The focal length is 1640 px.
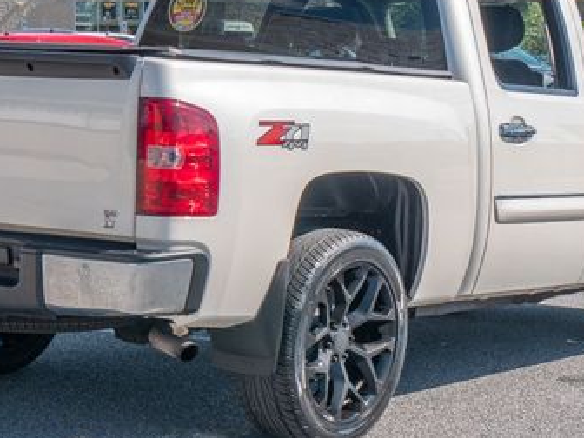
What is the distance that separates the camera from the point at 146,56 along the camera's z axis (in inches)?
226

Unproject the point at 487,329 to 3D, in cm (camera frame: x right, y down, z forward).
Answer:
(113, 64, 946)

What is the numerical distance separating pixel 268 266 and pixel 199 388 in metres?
1.60

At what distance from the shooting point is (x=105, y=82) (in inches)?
227

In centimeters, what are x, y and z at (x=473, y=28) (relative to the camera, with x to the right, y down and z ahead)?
(80, -83, 720)

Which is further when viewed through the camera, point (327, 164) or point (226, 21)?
point (226, 21)

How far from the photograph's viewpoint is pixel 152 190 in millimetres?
5710

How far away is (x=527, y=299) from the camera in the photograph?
777 cm

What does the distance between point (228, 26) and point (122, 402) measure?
1.93 metres

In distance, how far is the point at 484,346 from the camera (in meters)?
8.89

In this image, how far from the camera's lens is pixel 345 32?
7.56 metres

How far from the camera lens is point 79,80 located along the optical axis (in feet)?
19.1

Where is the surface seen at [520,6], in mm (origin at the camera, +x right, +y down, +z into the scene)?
(1064, -991, 7657)

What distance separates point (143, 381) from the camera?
765cm

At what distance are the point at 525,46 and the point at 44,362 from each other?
2789 mm

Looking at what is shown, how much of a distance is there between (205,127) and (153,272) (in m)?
0.54

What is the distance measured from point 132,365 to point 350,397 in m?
1.76

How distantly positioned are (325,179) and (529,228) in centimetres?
129

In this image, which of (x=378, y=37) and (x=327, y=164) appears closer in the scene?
(x=327, y=164)

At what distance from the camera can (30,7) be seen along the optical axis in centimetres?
7384
